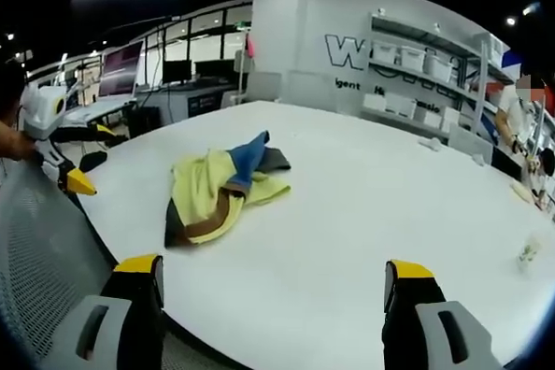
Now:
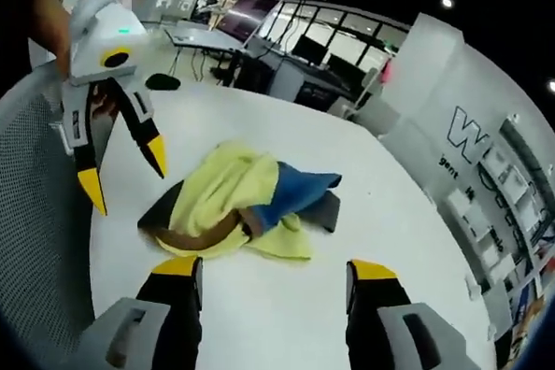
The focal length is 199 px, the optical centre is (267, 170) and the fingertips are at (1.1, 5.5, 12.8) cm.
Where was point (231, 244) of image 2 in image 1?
[235, 209]
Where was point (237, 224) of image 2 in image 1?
[229, 196]
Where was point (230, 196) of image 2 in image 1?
[210, 183]
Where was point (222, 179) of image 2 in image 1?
[196, 179]
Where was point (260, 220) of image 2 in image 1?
[240, 183]
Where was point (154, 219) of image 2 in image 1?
[173, 231]
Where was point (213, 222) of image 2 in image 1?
[213, 205]
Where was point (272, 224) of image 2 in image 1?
[249, 182]
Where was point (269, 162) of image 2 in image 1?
[216, 151]
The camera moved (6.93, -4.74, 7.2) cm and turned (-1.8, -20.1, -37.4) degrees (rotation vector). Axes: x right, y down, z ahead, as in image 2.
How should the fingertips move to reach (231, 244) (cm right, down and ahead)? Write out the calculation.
Match in image 1: (235, 209)
Lens distortion: small
With the camera's turn undone = (235, 209) rotated by (1.8, 20.1, 37.4) degrees = (286, 197)
Parallax in x = 286 - 231 = 55 px
Pixels from centre = 286 - 267 = 19 px
Depth = (focal length · move right - pixels from centre · move ahead) / parallax = (199 · 6.93 - 19 · 7.2) / 55 = (1379.07 - 136.8) / 55 = 1242.27 / 55 = 22.6 cm
Right of the camera ≈ -4.4 cm
Down from the camera ≈ 8.9 cm
Offset = (right, down, depth) - fingertips = (-4.4, 8.9, 22.6) - (1.1, 5.5, 12.8) = (-5.5, 3.4, 9.8) cm
Between the fingers? no
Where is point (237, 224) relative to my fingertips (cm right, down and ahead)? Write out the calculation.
Match in image 1: (229, 196)
Lens distortion: small
With the camera's turn undone = (229, 196) rotated by (1.8, 20.1, 37.4) degrees = (289, 184)
Parallax in x = 289 - 237 = 52 px
Pixels from centre = 289 - 267 = 22 px
Depth = (focal length · move right - pixels from centre · move ahead) / parallax = (199 · 6.93 - 22 · 7.2) / 52 = (1379.07 - 158.4) / 52 = 1220.67 / 52 = 23.5 cm
Right of the camera ≈ -3.7 cm
Down from the camera ≈ 6.7 cm
Offset = (right, down, depth) - fingertips = (-3.7, 6.7, 23.5) - (1.1, 5.5, 12.8) = (-4.8, 1.2, 10.7) cm
Between the fingers? no
